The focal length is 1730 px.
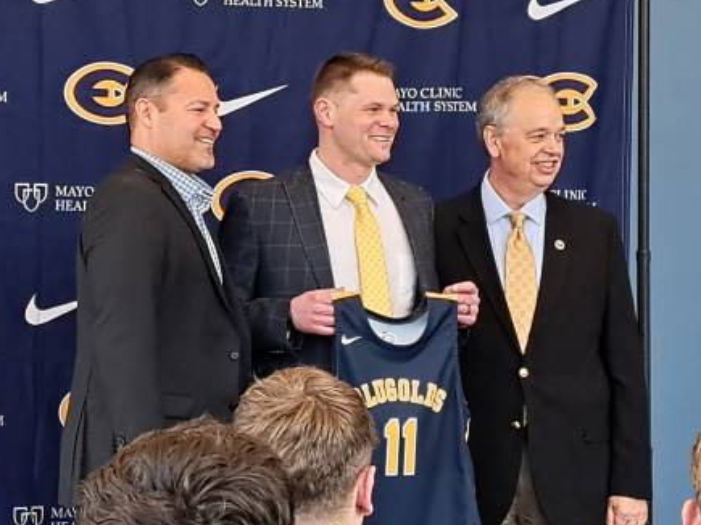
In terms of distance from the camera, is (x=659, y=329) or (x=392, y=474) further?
(x=659, y=329)

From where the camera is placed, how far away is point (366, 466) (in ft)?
7.88

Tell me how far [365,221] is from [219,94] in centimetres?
60

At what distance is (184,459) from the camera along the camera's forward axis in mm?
1513

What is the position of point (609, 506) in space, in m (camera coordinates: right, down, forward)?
(0.62, 0.58, 4.10)

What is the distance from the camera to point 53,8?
425cm

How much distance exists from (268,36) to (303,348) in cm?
90

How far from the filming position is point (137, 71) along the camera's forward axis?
3958 millimetres

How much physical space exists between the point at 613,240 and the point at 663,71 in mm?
740

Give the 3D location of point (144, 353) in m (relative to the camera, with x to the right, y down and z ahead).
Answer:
(-0.42, 0.19, 3.58)

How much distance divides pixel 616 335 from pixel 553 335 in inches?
6.7

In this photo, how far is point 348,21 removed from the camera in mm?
4441

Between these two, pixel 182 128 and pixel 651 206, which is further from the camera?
pixel 651 206

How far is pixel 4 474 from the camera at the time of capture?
13.7ft

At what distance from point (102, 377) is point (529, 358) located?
1056 mm

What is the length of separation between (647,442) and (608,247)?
484 millimetres

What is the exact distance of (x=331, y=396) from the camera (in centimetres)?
246

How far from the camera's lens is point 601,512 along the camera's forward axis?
408 cm

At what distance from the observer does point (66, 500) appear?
3718mm

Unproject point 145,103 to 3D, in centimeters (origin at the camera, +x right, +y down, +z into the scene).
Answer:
(-46, -36, 393)
